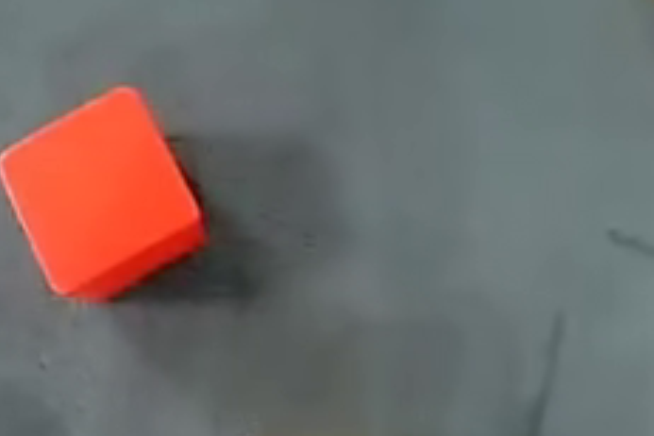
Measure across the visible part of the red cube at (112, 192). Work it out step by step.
Actual size ≈ 2.9 cm
Opposite edges: (30, 236), (173, 161)
Size in the image = √((173 − 30)² + (236 − 161)²) = 161 px
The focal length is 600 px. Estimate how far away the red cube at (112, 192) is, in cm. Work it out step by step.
Distance = focal length × actual size / size in the image = 600 × 2.9 / 161 = 10.8 cm
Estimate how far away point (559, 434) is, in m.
0.14
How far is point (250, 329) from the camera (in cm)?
13.3
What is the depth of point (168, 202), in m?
0.10
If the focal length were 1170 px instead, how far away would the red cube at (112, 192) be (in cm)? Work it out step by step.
Distance = focal length × actual size / size in the image = 1170 × 2.9 / 161 = 21.1 cm
